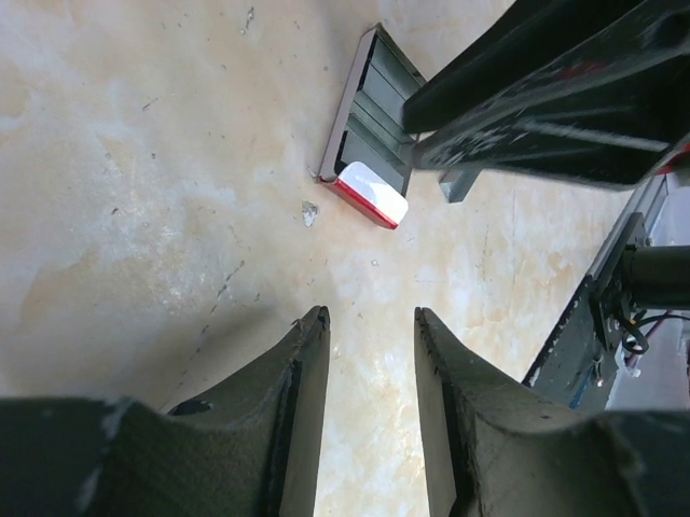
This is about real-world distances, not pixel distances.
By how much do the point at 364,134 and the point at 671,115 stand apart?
0.328ft

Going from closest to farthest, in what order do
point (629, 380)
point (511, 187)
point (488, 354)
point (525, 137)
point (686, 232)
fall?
point (525, 137) → point (488, 354) → point (511, 187) → point (629, 380) → point (686, 232)

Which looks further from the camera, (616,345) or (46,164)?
(616,345)

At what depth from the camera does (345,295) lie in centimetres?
17.8

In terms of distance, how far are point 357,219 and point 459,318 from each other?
9.0 centimetres

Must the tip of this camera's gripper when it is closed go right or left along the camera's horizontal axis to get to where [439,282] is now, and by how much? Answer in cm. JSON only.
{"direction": "right", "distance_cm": 3.8}

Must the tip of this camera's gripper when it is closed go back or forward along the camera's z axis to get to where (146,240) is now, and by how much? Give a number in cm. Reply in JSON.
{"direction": "back", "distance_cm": 2.4}

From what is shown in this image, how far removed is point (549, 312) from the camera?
32.8 cm

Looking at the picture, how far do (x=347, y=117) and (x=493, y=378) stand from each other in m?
0.114

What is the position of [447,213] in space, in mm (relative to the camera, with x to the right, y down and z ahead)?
(52, -22, 231)

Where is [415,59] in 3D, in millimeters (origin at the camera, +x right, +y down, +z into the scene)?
(33, -92, 214)

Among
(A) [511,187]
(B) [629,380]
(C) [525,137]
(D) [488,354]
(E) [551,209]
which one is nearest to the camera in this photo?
(C) [525,137]

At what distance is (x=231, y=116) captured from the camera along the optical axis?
144 mm

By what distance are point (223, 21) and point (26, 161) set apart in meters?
0.071

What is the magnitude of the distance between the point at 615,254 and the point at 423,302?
31.3cm

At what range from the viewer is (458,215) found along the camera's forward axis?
0.239 metres

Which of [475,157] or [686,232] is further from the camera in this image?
[686,232]

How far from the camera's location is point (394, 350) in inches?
7.82

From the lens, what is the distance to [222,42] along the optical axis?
0.465ft

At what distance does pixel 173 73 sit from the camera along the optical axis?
0.131 metres

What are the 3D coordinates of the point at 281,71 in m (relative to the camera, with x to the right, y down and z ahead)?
(-0.021, -0.063, 0.158)

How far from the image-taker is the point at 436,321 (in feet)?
0.423

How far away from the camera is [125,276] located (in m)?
0.121

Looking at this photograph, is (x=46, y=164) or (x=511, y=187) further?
(x=511, y=187)

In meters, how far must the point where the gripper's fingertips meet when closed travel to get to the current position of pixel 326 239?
0.038

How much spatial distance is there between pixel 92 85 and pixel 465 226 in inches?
7.12

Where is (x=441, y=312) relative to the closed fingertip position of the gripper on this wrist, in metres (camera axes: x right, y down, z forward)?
(0.039, 0.007, 0.077)
